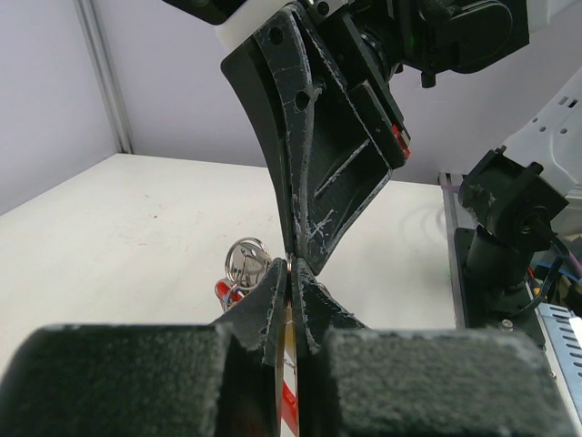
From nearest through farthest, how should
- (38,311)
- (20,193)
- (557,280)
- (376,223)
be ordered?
(38,311) < (557,280) < (376,223) < (20,193)

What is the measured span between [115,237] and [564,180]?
55.2cm

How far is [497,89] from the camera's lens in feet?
1.94

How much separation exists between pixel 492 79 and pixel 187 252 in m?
0.56

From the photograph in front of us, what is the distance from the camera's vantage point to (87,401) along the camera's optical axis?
30 mm

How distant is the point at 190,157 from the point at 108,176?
0.20 metres

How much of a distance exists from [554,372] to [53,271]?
574 mm

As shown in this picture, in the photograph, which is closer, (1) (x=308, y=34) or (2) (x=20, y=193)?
(1) (x=308, y=34)

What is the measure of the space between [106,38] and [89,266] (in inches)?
21.48

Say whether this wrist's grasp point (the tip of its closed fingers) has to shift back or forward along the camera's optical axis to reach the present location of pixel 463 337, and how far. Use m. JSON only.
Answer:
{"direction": "back", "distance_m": 0.116}

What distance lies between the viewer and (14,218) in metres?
0.58

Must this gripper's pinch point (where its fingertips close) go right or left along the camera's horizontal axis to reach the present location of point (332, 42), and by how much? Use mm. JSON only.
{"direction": "right", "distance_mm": 21}

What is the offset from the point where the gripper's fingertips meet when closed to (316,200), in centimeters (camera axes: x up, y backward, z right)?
(2.8, -2.1, 1.2)

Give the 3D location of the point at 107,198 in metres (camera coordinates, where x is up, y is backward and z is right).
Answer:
(0.041, -0.627, -0.325)

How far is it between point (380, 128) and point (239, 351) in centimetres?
16.8

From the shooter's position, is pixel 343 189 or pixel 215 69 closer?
pixel 343 189

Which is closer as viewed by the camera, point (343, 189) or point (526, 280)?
point (343, 189)

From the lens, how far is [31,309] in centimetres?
40.4

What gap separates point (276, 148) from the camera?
6.95 inches

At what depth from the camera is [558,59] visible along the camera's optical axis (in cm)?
54.5

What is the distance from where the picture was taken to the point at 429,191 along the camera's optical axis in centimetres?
62.2

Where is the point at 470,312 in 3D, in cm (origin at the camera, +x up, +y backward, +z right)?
(-9.7, -38.1, 19.3)

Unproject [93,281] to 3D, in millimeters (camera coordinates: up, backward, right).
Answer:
(-74, -441, -247)

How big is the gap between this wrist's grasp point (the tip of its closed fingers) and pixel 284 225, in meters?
0.03

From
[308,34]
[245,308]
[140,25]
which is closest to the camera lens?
[245,308]

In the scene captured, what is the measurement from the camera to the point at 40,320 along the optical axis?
1.278 feet

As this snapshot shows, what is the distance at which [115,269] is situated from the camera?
1.518 feet
